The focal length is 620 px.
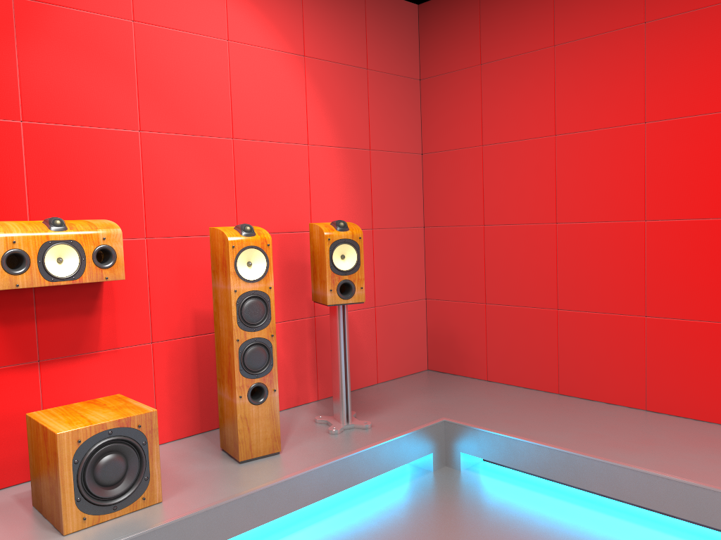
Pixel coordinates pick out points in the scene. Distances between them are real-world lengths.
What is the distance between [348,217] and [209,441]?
1549mm

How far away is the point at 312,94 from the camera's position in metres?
3.60

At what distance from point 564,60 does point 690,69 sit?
68 centimetres

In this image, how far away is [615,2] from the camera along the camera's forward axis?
3.25 m

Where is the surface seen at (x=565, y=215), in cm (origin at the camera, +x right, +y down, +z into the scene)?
(116, -31, 354)

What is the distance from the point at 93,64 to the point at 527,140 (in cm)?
236

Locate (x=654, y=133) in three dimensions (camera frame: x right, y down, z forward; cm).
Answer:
(149, -69, 316)

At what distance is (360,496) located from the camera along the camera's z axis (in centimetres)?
294

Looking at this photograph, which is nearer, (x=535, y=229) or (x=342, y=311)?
(x=342, y=311)

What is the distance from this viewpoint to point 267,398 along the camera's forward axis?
279 cm

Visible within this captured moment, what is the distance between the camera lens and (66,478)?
2133 mm

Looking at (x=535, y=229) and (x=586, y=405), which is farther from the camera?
(x=535, y=229)

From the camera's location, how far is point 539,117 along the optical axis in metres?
3.61

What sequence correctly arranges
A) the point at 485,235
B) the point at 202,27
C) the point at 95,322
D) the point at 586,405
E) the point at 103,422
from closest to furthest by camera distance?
1. the point at 103,422
2. the point at 95,322
3. the point at 202,27
4. the point at 586,405
5. the point at 485,235

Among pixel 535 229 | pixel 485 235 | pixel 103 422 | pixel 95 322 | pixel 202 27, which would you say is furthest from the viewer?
pixel 485 235

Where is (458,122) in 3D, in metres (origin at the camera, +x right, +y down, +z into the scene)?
(0.63, -0.95, 4.04)

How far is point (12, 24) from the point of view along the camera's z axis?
8.30 feet

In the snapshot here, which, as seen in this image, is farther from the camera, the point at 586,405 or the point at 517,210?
the point at 517,210

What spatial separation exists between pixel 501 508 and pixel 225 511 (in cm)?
122

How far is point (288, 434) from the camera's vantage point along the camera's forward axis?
3114mm

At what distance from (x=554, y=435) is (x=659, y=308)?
0.88 metres

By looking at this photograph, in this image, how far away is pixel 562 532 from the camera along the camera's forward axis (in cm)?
254

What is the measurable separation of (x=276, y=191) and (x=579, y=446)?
2003 millimetres
